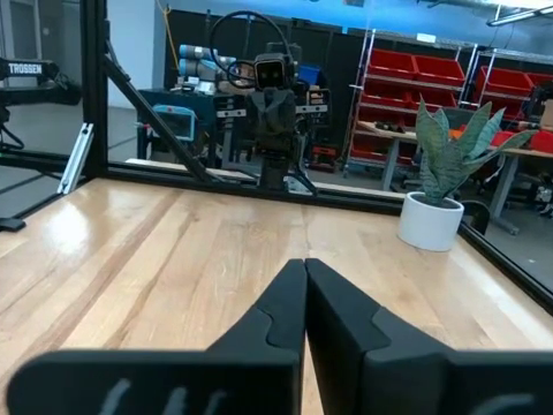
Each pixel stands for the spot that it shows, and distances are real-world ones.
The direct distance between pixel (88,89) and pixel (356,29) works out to 3695 millimetres.
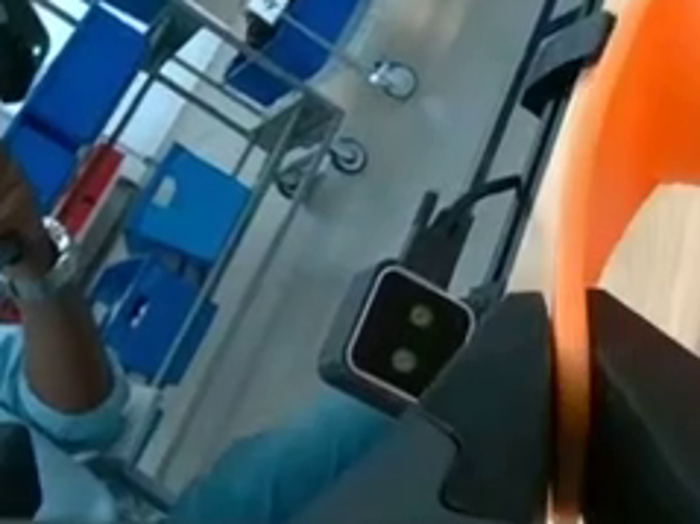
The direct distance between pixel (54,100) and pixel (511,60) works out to 1470 millimetres.
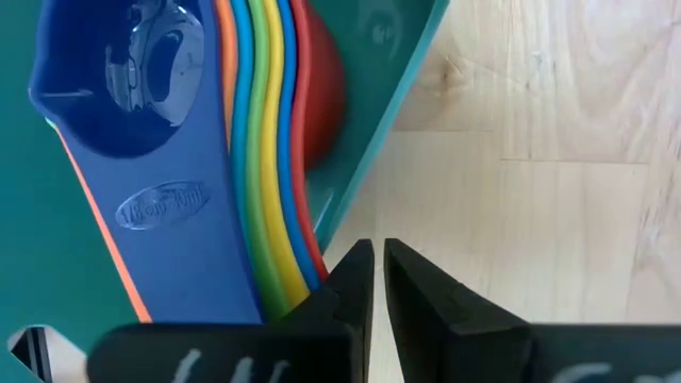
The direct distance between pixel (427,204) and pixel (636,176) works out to 69 millimetres.
